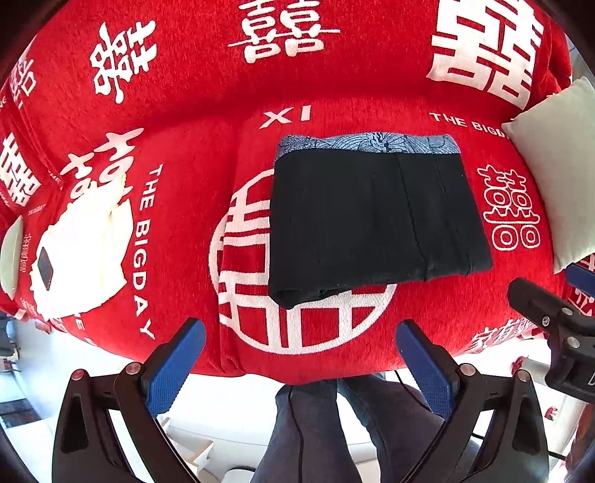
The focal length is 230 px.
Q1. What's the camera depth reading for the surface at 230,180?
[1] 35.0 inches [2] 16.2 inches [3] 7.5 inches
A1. 2

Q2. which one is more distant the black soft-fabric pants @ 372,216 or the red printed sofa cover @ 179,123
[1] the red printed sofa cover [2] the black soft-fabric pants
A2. 1

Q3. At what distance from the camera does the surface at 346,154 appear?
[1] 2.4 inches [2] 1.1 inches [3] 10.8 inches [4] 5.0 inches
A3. 3

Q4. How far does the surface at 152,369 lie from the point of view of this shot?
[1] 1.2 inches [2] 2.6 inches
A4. 2

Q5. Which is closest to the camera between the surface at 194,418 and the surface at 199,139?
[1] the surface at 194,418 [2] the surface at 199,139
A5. 2

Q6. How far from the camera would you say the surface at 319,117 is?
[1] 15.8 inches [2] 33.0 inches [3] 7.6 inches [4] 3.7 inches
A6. 1

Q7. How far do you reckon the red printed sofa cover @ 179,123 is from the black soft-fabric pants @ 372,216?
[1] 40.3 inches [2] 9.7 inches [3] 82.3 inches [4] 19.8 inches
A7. 4

